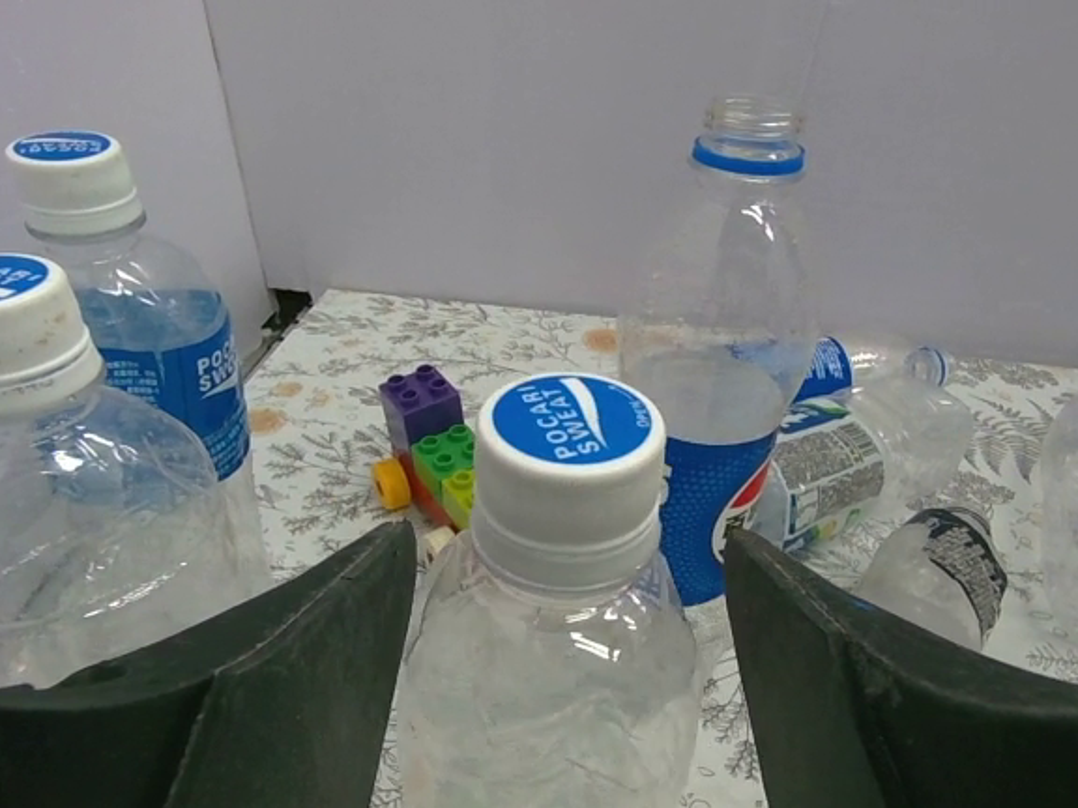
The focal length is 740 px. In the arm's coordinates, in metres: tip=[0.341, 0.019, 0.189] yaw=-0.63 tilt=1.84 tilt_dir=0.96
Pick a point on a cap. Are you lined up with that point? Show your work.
Cap: at (568, 444)
Going straight down, the gripper lands at: (569, 544)
Gap right in the picture ≈ -0.003 m
Gap up in the picture ≈ -0.018 m (as if seen from straight overhead; perspective puts the point's pixel above the landing spot)
Picture right, in the arm's axes = (cos(yaw), sin(yaw)) = (cos(-0.63), sin(-0.63)) = (0.808, -0.589)
Picture up, in the arm's axes = (-sin(yaw), cos(yaw)) = (0.589, 0.808)
Move = gap right × picture right + gap up × picture up = -0.003 × (0.808, -0.589) + (-0.018) × (0.589, 0.808) = (-0.013, -0.013) m
Goal = tip + move = (0.341, 0.019) + (-0.013, -0.013) = (0.328, 0.006) m
Distance to move = √((-0.013)² + (-0.013)²) = 0.018 m
Lined up (within 0.02 m)? 0.018 < 0.02, so yes
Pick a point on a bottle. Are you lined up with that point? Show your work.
Bottle: at (156, 317)
Going straight down, the gripper lands at: (569, 544)
Gap right in the picture ≈ -0.136 m
Gap up in the picture ≈ 0.106 m
Picture right, in the arm's axes = (cos(yaw), sin(yaw)) = (cos(-0.63), sin(-0.63)) = (0.808, -0.589)
Picture up, in the arm's axes = (-sin(yaw), cos(yaw)) = (0.589, 0.808)
Move = gap right × picture right + gap up × picture up = -0.136 × (0.808, -0.589) + 0.106 × (0.589, 0.808) = (-0.047, 0.166) m
Goal = tip + move = (0.341, 0.019) + (-0.047, 0.166) = (0.294, 0.185) m
Distance to move = √((-0.047)² + 0.166²) = 0.173 m
Lined up (within 0.02 m)? 0.173 ≥ 0.02, so no
